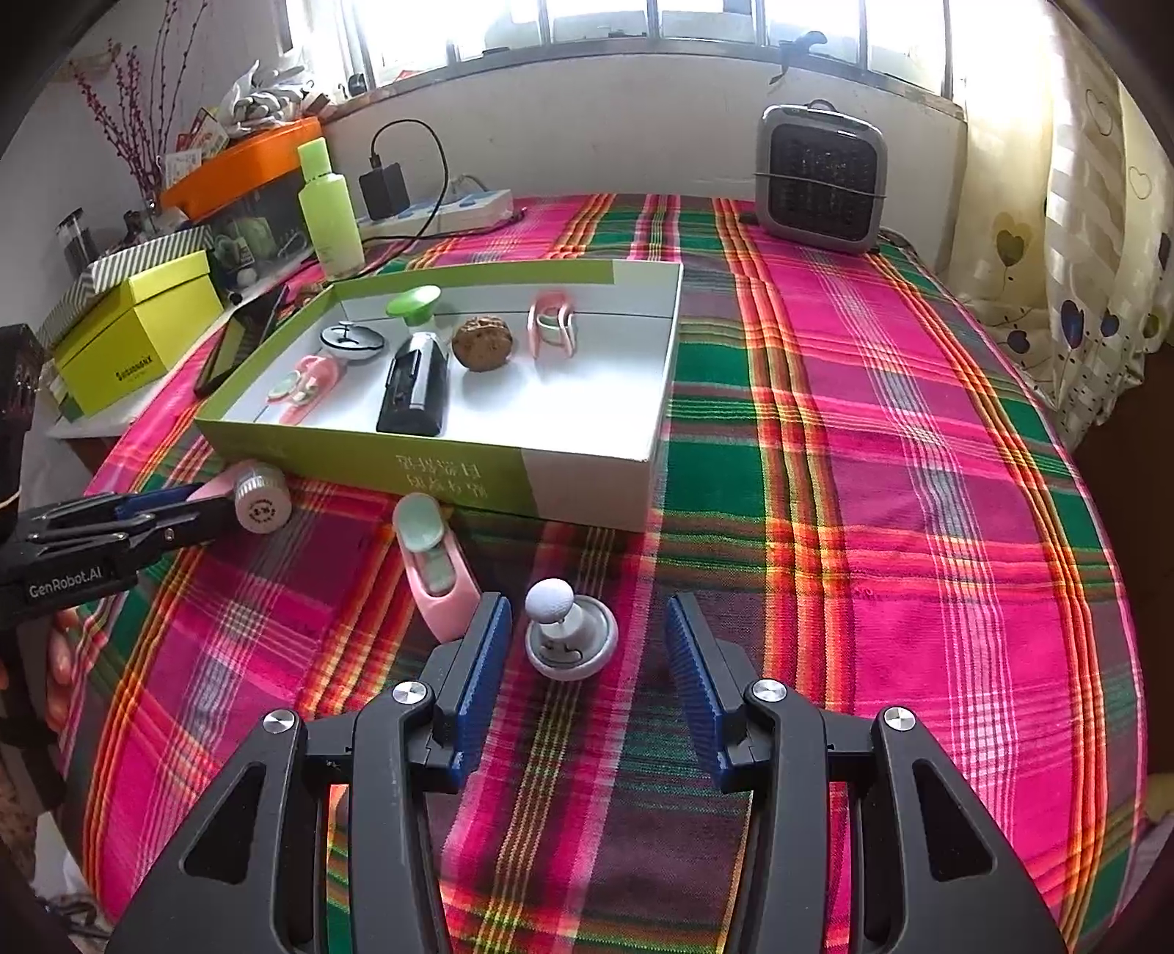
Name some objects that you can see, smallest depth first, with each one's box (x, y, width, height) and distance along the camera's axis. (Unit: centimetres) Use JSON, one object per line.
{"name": "white round knob", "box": [525, 578, 50, 47], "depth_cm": 10.6}
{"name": "pink plastic clip", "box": [393, 493, 88, 150], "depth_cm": 12.5}
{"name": "green and white box", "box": [197, 259, 485, 272], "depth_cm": 18.2}
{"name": "pink plastic clip", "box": [267, 355, 76, 71], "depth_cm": 21.1}
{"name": "pink plastic clip", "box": [527, 291, 50, 69], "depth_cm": 22.1}
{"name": "gray space heater", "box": [756, 101, 131, 152], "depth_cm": 26.7}
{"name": "green bottle", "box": [298, 138, 67, 141], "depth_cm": 31.0}
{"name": "white power strip", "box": [358, 190, 156, 51], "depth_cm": 39.3}

